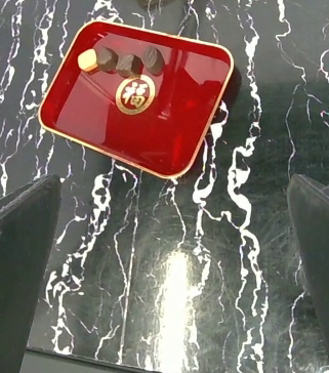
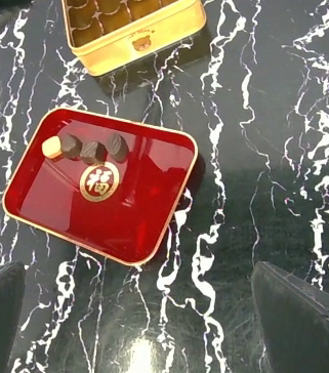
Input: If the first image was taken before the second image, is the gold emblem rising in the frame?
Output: no
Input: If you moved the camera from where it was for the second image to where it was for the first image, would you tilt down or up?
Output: down
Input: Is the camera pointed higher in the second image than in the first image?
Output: yes
